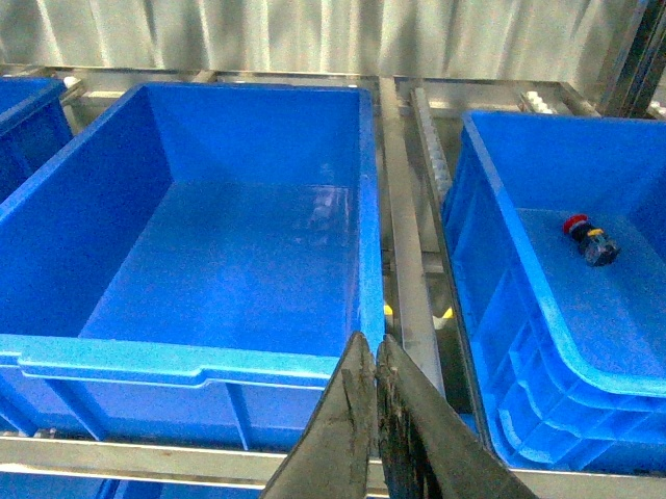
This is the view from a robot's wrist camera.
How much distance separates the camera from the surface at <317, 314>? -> 527 mm
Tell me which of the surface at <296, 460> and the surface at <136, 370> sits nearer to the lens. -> The surface at <296, 460>
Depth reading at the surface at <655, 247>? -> 633 mm
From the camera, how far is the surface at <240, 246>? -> 612 mm
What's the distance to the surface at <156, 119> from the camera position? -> 670 mm
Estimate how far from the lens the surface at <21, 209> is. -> 393 mm
